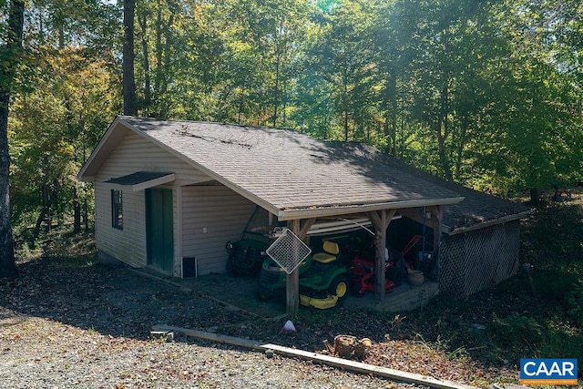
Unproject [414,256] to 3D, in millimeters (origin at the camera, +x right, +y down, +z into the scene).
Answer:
(3205, 1609, 11375)

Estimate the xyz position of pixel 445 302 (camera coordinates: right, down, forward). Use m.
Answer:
(3.67, 2.58, 10.41)

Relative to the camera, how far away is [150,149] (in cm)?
1138

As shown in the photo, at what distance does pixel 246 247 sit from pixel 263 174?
236 cm

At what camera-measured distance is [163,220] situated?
11.4m

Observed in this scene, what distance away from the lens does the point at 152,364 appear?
18.2 feet

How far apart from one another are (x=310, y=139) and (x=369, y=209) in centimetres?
618

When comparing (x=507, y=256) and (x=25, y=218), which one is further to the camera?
(x=25, y=218)

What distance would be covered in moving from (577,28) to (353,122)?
12.2 metres

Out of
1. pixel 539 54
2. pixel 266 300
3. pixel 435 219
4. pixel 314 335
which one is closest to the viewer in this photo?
pixel 314 335

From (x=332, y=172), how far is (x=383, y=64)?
1063 centimetres

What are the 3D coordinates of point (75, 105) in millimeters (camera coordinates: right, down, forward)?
(-10141, -4184, 20531)

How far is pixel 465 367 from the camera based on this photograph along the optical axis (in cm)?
616

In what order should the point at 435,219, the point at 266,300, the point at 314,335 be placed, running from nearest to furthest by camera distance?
the point at 314,335 → the point at 266,300 → the point at 435,219

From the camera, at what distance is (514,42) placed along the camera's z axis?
14875 mm

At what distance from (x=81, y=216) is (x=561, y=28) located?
2724 centimetres

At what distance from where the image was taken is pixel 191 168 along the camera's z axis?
9.84m

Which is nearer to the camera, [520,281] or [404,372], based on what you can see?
[404,372]

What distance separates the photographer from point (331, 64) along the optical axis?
21906 mm

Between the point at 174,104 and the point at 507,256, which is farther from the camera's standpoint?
the point at 174,104

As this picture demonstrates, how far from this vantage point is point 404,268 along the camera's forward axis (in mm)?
10180

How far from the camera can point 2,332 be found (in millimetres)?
6984

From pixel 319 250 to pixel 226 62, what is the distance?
17201mm
